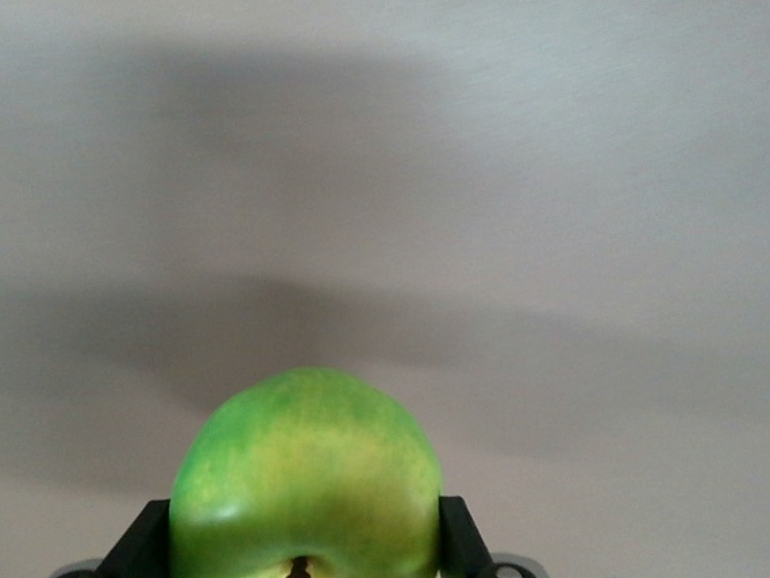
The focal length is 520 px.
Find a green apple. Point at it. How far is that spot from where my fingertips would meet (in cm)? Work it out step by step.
Where the fingertips would meet: pixel (306, 513), depth ≈ 16.4 cm
Green apple: pixel (305, 500), depth ≈ 12.6 cm
Forward = object depth - fingertip depth = 12.6 - 16.4 = -3.8 cm
Right of the fingertips ≈ 0.2 cm
Down from the fingertips ≈ -1.7 cm
Total distance = √(forward² + right² + down²) = √((-3.8)² + 0.2² + (-1.7)²) = 4.2 cm
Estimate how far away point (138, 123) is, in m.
0.23
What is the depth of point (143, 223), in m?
0.24
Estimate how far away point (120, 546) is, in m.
0.12
